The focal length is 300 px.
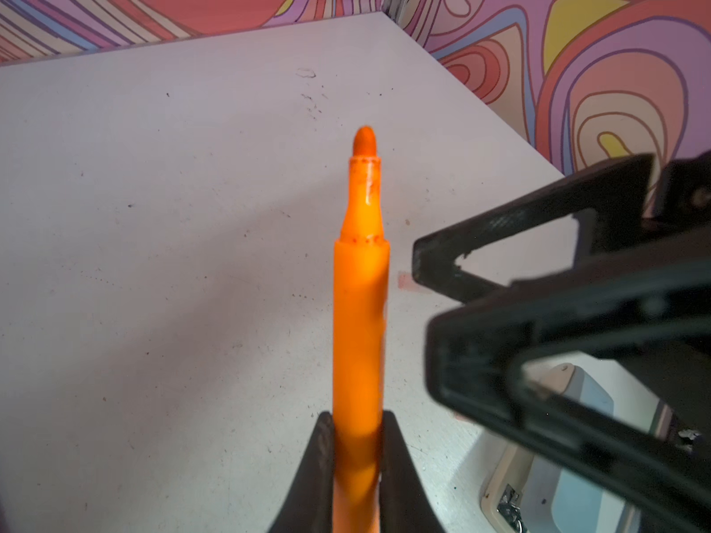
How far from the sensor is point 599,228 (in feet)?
0.33

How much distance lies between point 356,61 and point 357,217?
0.52m

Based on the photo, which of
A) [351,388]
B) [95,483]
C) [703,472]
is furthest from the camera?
[95,483]

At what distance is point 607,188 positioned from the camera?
0.10 m

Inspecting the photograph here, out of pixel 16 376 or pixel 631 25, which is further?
pixel 631 25

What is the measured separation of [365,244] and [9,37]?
0.53 m

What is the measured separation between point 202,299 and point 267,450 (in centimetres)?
12.8

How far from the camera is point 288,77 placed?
1.400 ft

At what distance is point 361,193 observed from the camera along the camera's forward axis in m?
0.07

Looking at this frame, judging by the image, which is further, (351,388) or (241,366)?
(241,366)

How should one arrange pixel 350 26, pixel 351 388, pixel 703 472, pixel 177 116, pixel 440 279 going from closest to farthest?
pixel 703 472, pixel 351 388, pixel 440 279, pixel 177 116, pixel 350 26

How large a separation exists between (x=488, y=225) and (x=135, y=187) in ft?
1.08

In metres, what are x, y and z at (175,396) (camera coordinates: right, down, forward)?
(-0.135, 0.091, 0.224)

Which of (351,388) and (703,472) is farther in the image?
(351,388)

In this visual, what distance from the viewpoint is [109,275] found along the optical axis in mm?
249

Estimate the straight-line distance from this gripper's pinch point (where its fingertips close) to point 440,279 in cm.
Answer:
5.7

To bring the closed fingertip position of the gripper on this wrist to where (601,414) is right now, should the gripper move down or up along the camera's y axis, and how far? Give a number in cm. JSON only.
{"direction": "up", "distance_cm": 2.5}

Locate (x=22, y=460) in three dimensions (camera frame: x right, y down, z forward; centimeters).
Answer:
(-21.0, 11.4, 18.8)

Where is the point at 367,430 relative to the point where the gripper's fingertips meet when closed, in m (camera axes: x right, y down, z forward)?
(0.005, -0.007, -0.013)

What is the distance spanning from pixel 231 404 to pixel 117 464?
0.07m

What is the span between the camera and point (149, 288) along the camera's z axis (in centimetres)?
25.3

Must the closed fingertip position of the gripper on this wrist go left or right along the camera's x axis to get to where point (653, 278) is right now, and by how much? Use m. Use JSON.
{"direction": "right", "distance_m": 0.043}

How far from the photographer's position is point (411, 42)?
1.870ft

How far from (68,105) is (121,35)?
14.9 cm

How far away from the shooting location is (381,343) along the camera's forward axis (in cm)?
8.0

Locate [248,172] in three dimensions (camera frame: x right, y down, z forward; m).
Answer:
(-0.121, -0.100, 0.333)

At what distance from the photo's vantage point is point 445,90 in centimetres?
52.0
